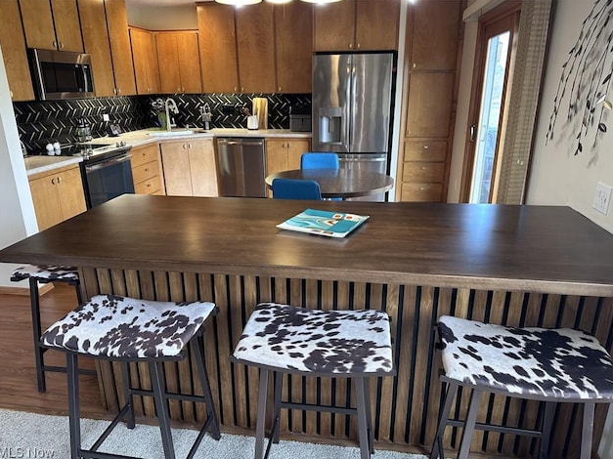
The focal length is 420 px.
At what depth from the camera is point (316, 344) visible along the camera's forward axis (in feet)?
4.23

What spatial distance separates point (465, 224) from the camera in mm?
1736

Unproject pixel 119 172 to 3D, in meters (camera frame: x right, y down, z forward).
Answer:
(-1.85, -0.57, 4.11)

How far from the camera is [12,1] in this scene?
128 inches

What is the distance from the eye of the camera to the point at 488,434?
5.62ft

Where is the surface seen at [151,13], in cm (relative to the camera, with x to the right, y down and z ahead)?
(-204, -284, 545)

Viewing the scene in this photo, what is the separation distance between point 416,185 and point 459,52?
4.93ft

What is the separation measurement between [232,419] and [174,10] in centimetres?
530

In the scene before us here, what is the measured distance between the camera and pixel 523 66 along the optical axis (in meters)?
2.38

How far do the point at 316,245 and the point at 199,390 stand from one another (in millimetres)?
896

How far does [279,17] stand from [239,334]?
174 inches

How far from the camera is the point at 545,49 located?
228 centimetres

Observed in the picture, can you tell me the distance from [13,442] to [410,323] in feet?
5.94

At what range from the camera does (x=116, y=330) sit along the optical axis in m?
1.40

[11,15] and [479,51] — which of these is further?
[479,51]

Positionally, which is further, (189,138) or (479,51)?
(189,138)

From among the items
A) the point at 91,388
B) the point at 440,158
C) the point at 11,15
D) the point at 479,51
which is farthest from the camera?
the point at 440,158

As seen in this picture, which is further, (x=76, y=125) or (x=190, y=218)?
(x=76, y=125)

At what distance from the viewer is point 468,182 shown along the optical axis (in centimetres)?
416

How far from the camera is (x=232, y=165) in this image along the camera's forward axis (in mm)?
5374

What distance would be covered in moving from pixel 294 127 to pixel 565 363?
4382mm

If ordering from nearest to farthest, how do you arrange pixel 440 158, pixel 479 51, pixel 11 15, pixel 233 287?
pixel 233 287
pixel 11 15
pixel 479 51
pixel 440 158

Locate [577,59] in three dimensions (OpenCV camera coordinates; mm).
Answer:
(1287, -811, 1980)
